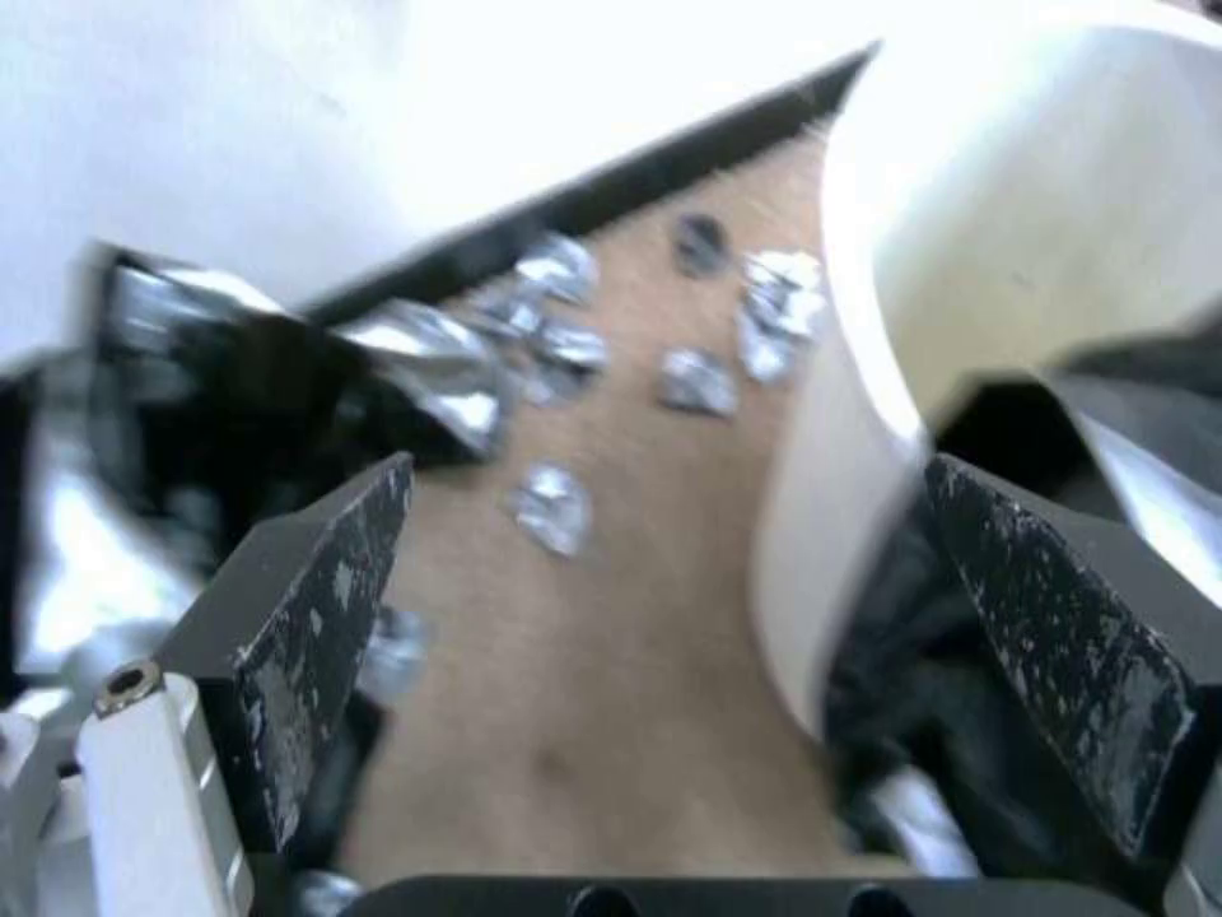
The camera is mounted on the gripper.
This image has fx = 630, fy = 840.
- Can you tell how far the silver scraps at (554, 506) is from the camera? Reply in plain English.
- The distance from the camera to the silver scraps at (554, 506) comes out to 19.3 inches.
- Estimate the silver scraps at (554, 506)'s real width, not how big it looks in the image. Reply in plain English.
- The true width of the silver scraps at (554, 506) is 2.4 inches.
